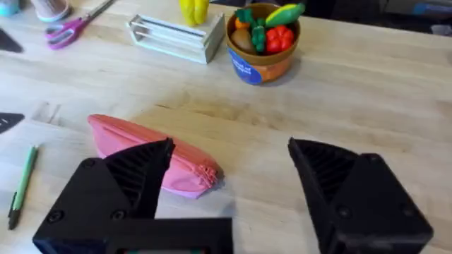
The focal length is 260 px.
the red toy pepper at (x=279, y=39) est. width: 4.7cm
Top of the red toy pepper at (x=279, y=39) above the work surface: 11.0cm
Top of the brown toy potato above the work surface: 10.3cm
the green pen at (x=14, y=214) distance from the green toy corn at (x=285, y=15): 57.9cm
